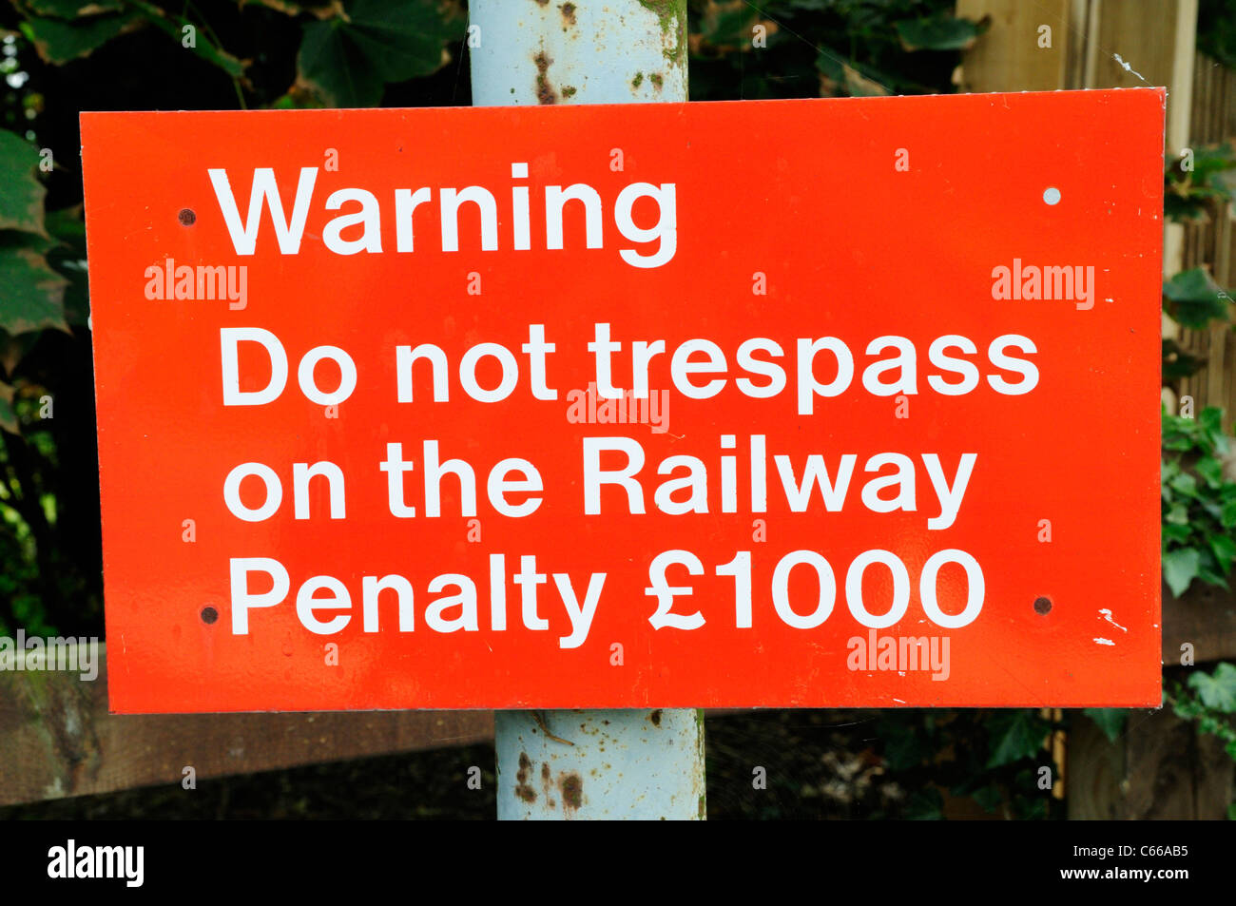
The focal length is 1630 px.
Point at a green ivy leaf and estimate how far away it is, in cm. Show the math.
Position in the image: (74, 35)
Edges: (31, 42), (139, 21)
Size in pixels = sqrt((139 - 31)**2 + (42 - 21)**2) = 110 px
Physical size ~ 5.5 cm
Depth = focal length * physical size / size in pixels = 1630 * 5.5 / 110 = 81.5 cm
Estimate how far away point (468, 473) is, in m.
0.590
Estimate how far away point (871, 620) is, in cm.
59.5
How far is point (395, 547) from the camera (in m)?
0.594
